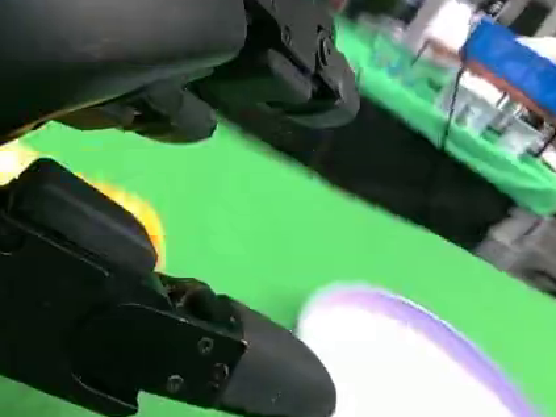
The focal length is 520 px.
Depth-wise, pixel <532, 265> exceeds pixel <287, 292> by 294.9 centimeters.
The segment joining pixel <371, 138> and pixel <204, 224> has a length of 58.2 centimeters.
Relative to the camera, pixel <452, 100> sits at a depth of 89.0 centimeters.
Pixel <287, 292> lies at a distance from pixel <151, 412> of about 15.4 centimeters.
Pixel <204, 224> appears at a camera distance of 37.6 centimeters.
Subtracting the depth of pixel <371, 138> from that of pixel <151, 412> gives -67.8 centimeters.
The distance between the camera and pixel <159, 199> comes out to 37.1 centimeters.
